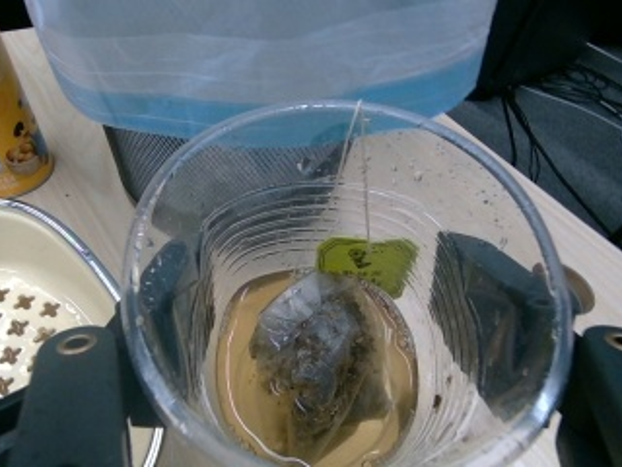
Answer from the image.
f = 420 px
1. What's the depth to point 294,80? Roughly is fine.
7 inches
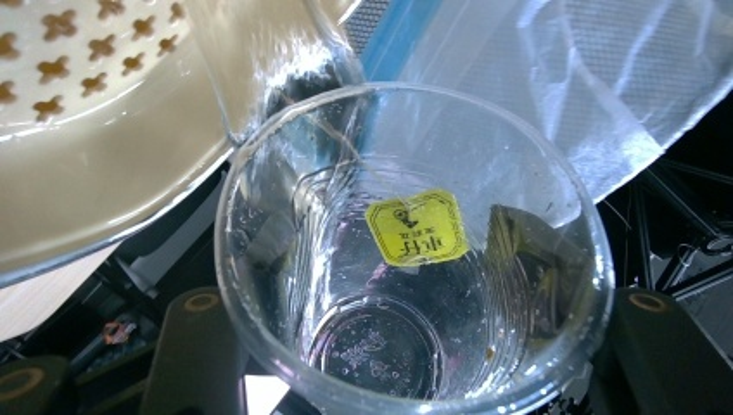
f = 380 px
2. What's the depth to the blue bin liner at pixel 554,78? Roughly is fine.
7 inches
